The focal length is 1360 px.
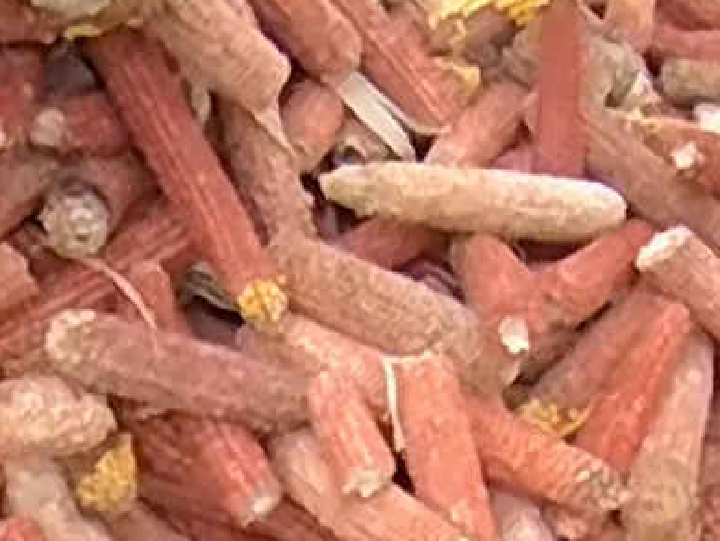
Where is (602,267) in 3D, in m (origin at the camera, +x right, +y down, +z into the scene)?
(0.122, -0.001, 0.682)

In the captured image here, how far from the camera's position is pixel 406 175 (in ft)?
2.20

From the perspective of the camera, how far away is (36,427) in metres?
0.55

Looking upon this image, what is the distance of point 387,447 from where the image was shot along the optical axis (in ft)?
1.86

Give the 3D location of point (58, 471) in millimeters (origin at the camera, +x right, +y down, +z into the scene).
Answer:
(-128, 86, 584)

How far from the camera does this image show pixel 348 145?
0.74m

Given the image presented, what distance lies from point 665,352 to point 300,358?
18.2 cm

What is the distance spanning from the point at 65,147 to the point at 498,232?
0.22m

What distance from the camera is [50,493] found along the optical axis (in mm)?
584

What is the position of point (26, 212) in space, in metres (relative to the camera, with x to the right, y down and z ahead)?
(-0.143, -0.025, 0.596)

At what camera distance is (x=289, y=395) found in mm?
597

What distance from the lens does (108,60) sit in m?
0.61

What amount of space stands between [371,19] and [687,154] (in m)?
0.18

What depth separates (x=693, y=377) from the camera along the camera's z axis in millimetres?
685

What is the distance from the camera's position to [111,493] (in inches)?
23.14

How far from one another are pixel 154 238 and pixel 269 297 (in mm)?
62
